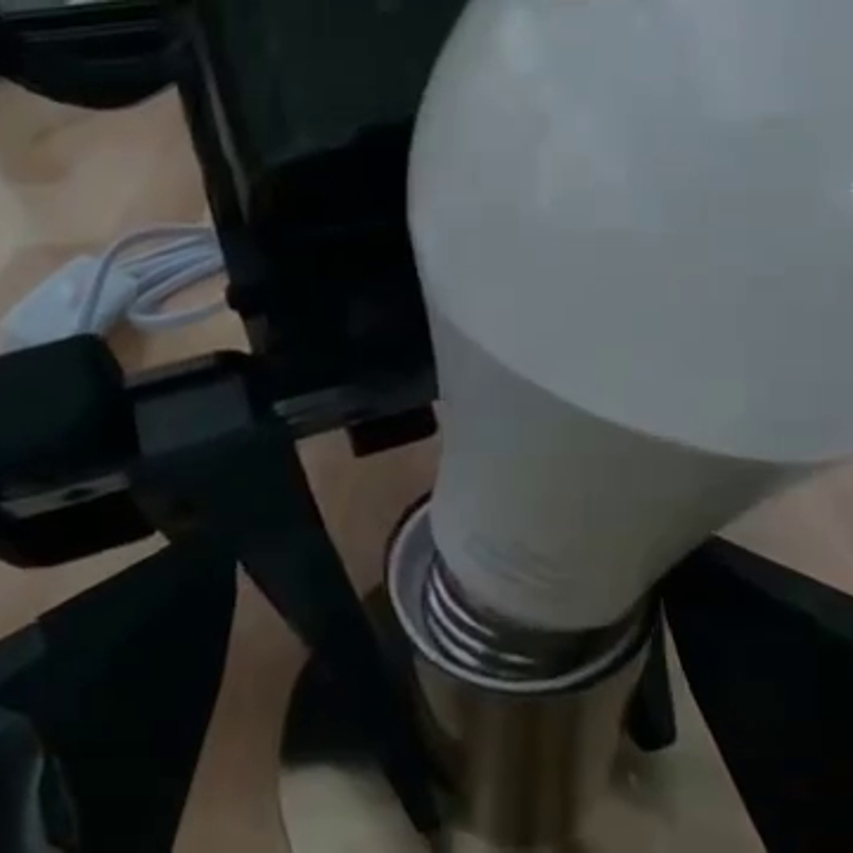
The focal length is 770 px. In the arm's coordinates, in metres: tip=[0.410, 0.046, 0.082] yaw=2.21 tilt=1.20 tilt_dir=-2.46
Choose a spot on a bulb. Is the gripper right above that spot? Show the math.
Bulb: at (749, 190)
Where the gripper would land: (459, 811)
Error right in the picture ≈ 0.020 m
Error up in the picture ≈ -0.021 m (measured in the arm's xy plane; from this camera angle, the point appears above the landing spot)
Picture right, in the arm's axes = (cos(yaw), sin(yaw)) = (cos(2.21), sin(2.21)) = (-0.597, 0.803)
Picture up, in the arm's axes = (-sin(yaw), cos(yaw)) = (-0.803, -0.597)
Move = error right × picture right + error up × picture up = 0.020 × (-0.597, 0.803) + (-0.021) × (-0.803, -0.597) = (0.005, 0.029) m
Target = tip + move = (0.410, 0.046) + (0.005, 0.029) = (0.415, 0.075) m
Distance to move = √(0.005² + 0.029²) = 0.029 m
Lined up (within 0.02 m)? 0.029 ≥ 0.02, so no
